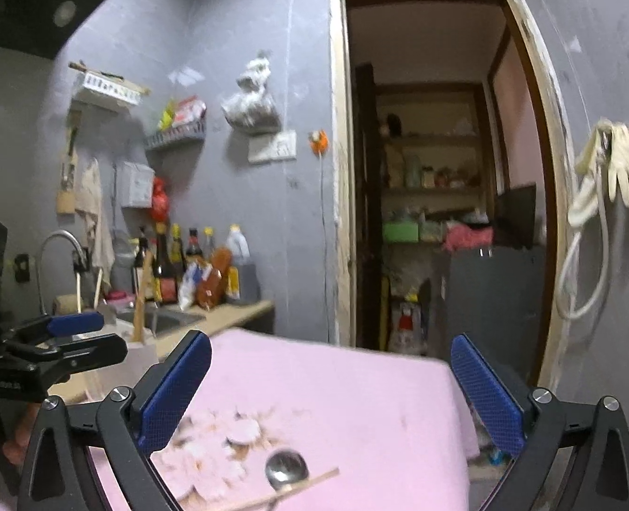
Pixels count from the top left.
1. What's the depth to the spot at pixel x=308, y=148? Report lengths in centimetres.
85.9 cm
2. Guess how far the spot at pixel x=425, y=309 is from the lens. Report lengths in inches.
64.9 in
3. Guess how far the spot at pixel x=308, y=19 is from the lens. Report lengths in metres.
0.815 m
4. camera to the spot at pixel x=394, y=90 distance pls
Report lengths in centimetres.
187.0 cm
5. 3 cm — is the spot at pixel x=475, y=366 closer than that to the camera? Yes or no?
no
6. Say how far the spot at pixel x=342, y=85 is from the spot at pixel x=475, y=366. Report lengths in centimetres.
93.4 cm
